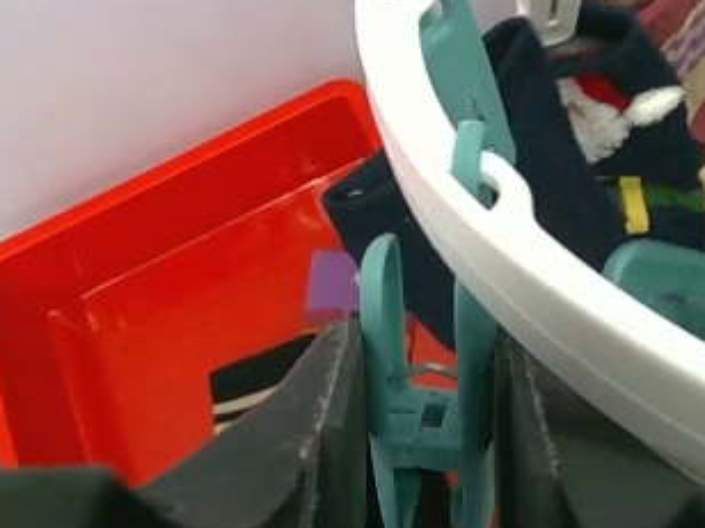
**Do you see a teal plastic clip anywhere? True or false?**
true

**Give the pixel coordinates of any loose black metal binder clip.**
no loose black metal binder clip visible

